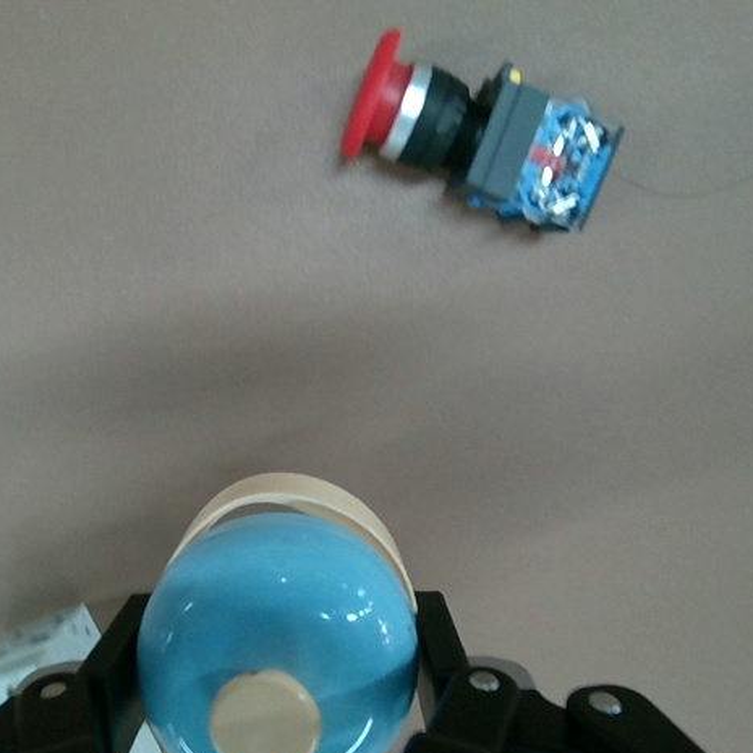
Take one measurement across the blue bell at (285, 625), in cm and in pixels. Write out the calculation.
Real size ≈ 5.5 cm
Edges: (141, 625), (415, 625)
Size in the image = 415 - 141 = 274 px
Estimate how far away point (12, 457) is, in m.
0.230
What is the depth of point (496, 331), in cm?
22.3
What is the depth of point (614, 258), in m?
0.219
